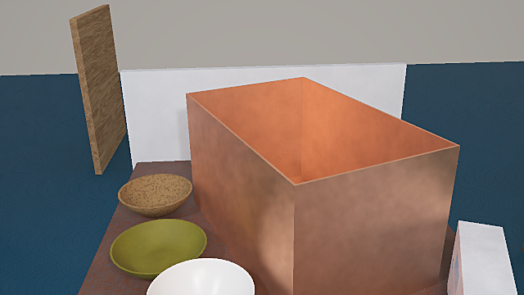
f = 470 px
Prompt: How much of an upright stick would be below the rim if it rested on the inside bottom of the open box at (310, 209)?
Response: 21.5 centimeters

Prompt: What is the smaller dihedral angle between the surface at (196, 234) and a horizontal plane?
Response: 56 degrees

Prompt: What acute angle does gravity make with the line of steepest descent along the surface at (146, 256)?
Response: 89 degrees

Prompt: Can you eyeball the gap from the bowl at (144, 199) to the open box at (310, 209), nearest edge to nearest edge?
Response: 0.5 centimeters

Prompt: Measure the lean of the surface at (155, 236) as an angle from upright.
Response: 47 degrees

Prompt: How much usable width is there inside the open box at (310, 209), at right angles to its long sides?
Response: 23.4 centimeters

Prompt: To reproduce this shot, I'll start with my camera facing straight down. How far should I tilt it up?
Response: 67 degrees

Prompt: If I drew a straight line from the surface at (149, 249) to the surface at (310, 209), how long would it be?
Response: 35.0 centimeters

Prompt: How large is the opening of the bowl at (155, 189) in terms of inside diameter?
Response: 12.6 centimeters

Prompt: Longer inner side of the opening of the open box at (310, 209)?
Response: 38.6 centimeters

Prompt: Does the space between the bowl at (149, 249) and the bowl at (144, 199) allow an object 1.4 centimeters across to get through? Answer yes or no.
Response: Yes

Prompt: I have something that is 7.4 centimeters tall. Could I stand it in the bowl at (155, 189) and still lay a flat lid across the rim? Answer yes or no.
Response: No

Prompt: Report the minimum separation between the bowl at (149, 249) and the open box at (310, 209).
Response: 3.4 centimeters

